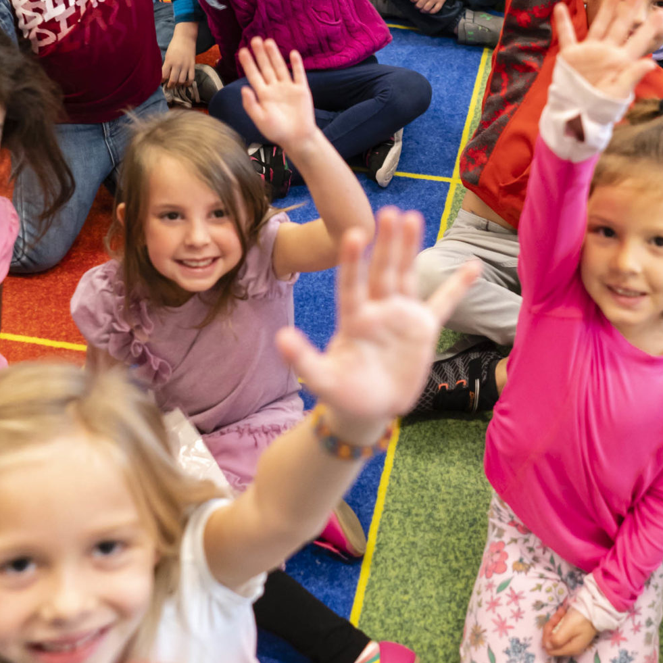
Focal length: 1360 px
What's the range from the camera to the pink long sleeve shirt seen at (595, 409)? approximately 132.1 centimetres
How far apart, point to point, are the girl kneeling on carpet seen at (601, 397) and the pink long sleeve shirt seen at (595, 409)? approximately 1.3 centimetres
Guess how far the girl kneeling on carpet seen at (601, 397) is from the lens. approximately 131.9 centimetres
